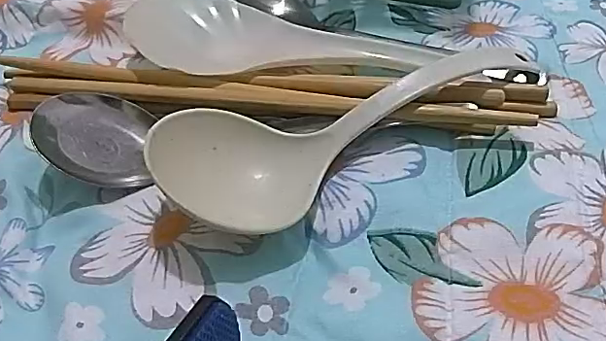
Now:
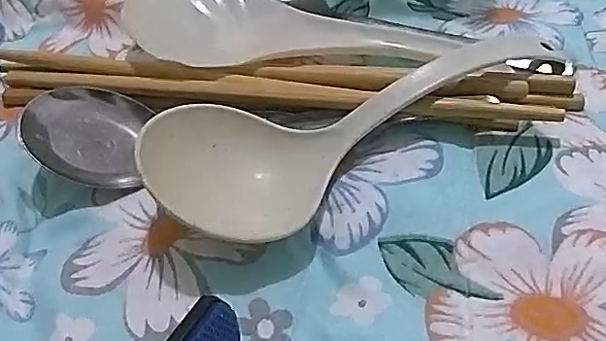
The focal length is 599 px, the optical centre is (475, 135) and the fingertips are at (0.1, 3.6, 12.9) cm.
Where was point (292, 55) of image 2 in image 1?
[285, 65]
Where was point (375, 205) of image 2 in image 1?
[364, 202]
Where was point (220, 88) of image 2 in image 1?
[219, 95]
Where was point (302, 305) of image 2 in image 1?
[298, 292]
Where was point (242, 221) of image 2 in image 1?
[242, 216]
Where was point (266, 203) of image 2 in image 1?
[264, 200]
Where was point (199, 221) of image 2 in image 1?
[204, 214]
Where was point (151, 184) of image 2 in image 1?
[159, 181]
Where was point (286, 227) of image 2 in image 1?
[283, 222]
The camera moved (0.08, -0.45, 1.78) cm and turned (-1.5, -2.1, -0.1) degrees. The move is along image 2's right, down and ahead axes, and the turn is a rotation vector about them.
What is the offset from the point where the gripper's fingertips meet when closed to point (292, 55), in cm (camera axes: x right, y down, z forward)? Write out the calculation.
Same point in image 1: (285, 65)
Lens distortion: small
With the camera's turn undone = (285, 65) rotated by (1.5, 2.1, 0.1) degrees = (308, 50)
Disparity in x = 308 - 292 = 16 px
Pixels from centre = 308 - 475 = -167 px
Depth = (focal length * move right - pixels from centre * move ahead) / disparity = (599 * 0.08 - (-167) * 1.78) / 16 = (47.92 - (-297.26)) / 16 = 345.18 / 16 = 21.6 cm
Right of the camera: about -6.8 cm
Down from the camera: about -3.0 cm
Offset = (right, down, depth) - fingertips = (-6.8, -3.0, 21.6) - (0.1, 3.6, 12.9) = (-6.9, -6.6, 8.7) cm
Would the fingertips close on that exact spot? no
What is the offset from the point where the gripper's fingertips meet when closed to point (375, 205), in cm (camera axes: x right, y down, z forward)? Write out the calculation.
Same point in image 1: (364, 202)
Lens distortion: small
With the camera's turn undone = (364, 202) rotated by (1.5, 2.1, 0.1) degrees = (387, 186)
Disparity in y = 186 - 205 = -19 px
Pixels from centre = 186 - 135 = 51 px
Depth = (focal length * move down - pixels from centre * move ahead) / disparity = (599 * (-0.45) - 51 * 1.78) / (-19) = (-269.55 - 90.78) / (-19) = -360.33 / (-19) = 19.0 cm
Right of the camera = (x - centre x) * depth / focal length = (375 - 475) * 19.0 / 599 = -3.2 cm
Down from the camera = (y - centre y) * depth / focal length = (205 - 135) * 19.0 / 599 = 2.2 cm
Offset = (right, down, depth) - fingertips = (-3.2, 2.2, 19.0) - (0.1, 3.6, 12.9) = (-3.3, -1.4, 6.1) cm
Would the fingertips close on that exact spot? no
